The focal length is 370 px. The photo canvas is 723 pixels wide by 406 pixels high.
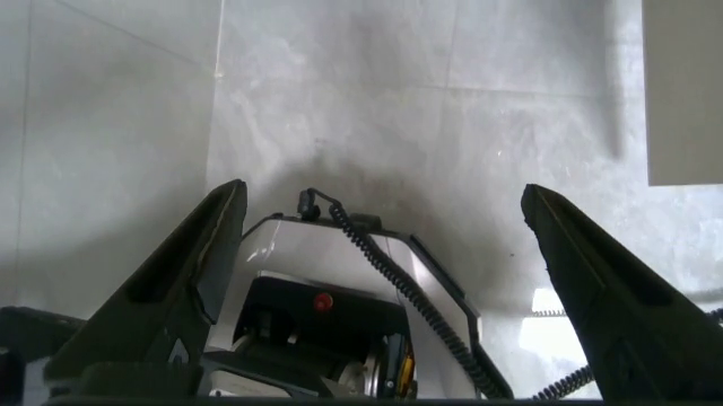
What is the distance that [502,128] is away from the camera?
28.15 inches

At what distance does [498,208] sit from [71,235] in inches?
30.43

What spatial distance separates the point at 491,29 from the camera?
717mm

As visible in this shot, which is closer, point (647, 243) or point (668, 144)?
point (668, 144)

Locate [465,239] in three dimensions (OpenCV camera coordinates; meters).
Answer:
(0.210, 0.077, 0.742)

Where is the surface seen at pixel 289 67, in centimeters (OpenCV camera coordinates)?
(-16.3, -30.9, 85.0)

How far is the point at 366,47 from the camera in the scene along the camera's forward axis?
79.5 cm

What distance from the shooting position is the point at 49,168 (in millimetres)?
589

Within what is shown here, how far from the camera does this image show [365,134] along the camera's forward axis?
2.623 feet

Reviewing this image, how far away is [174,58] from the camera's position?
78.3 centimetres

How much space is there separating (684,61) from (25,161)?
904 mm

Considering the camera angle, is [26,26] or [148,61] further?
[148,61]

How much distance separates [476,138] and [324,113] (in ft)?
1.082

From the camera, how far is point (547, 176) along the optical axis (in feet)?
2.271

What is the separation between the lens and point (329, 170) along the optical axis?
0.827 metres

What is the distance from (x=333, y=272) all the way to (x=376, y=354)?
0.135 meters

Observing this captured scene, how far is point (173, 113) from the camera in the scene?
2.627 ft

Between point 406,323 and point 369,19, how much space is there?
2.040 ft

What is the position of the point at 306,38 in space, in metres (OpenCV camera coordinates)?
(-0.122, -0.367, 0.836)

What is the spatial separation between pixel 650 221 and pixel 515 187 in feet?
0.745

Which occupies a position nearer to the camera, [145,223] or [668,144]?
[668,144]
